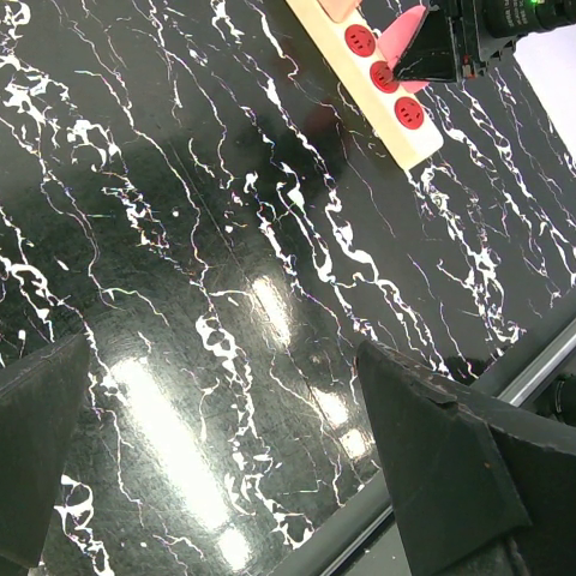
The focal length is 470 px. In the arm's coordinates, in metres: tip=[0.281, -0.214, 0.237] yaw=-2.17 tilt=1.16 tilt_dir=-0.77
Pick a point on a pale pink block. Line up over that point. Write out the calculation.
Pale pink block: pixel (394, 41)
Where the gripper would land: (118, 388)
Gap right in the picture: about 0.225 m
Gap up in the picture: about 0.327 m
Picture right, in the arm's axes = (cos(yaw), sin(yaw)) = (cos(-2.17), sin(-2.17)) = (-0.564, -0.826)
Picture up, in the arm's axes = (-sin(yaw), cos(yaw)) = (0.826, -0.564)
Move = gap right * picture right + gap up * picture up = 0.225 * (-0.564, -0.826) + 0.327 * (0.826, -0.564) = (0.143, -0.370) m
Goal = tip + move = (0.281, -0.214) + (0.143, -0.370) = (0.424, -0.584) m
Length of the move = sqrt(0.143^2 + (-0.370)^2) = 0.397 m
Lined up before moving (within 0.02 m)? 0.397 >= 0.02, so no
